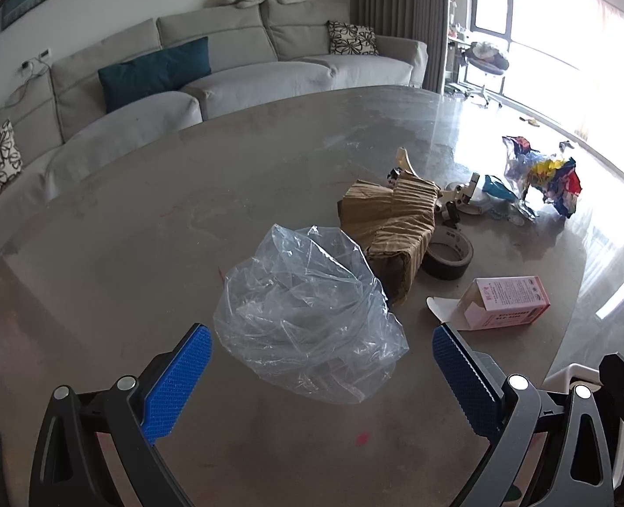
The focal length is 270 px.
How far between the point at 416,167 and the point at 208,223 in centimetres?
26.4

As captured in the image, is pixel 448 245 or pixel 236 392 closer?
pixel 236 392

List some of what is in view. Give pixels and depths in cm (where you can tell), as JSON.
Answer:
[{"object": "crumpled clear plastic bag", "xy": [306, 315]}, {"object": "black tape roll", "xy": [446, 258], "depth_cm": 20.6}, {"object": "grey sofa", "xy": [231, 74], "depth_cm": 110.7}, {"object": "round grey table", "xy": [143, 232], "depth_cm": 25.6}, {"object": "colourful snack wrapper", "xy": [544, 175], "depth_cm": 22.1}]

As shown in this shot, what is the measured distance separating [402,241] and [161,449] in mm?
200

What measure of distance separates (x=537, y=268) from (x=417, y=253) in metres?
0.167

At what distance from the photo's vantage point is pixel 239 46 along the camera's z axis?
1.315 meters

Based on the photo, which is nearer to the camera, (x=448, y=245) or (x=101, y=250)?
(x=448, y=245)

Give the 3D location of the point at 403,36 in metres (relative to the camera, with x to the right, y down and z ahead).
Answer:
(0.743, -1.811, 1.603)

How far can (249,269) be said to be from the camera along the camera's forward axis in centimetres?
14.2

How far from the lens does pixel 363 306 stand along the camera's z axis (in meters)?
0.124

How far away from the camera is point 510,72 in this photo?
88.35 inches

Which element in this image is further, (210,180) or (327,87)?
(327,87)

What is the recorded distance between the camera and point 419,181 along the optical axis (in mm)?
206

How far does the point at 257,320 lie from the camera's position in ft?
0.426

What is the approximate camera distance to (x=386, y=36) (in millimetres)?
1560

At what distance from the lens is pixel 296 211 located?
0.264 meters

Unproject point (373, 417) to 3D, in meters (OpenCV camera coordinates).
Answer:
(0.035, 0.095, 0.132)

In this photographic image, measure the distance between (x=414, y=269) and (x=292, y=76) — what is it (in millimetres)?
1334
